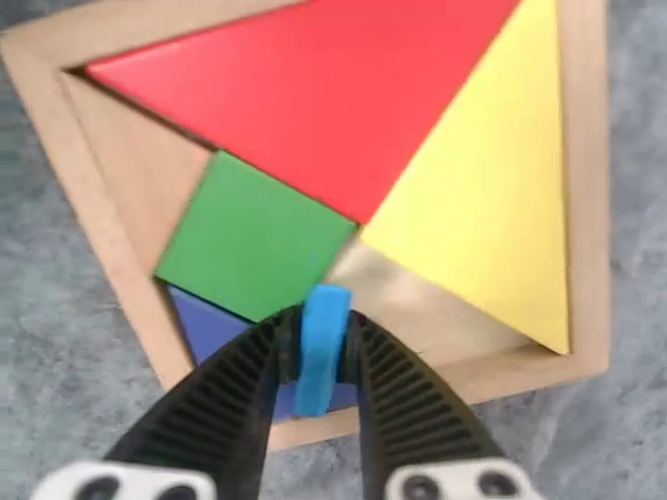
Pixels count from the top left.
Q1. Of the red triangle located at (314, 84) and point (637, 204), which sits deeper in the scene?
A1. Point (637, 204)

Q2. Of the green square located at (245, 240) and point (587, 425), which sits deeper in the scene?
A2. Point (587, 425)

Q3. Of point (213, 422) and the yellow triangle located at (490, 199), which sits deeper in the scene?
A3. The yellow triangle located at (490, 199)

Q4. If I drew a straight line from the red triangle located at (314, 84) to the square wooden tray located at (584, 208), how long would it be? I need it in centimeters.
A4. 7.7 cm

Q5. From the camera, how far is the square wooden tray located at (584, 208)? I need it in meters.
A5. 0.125 m

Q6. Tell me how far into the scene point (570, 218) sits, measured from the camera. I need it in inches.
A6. 4.9 in

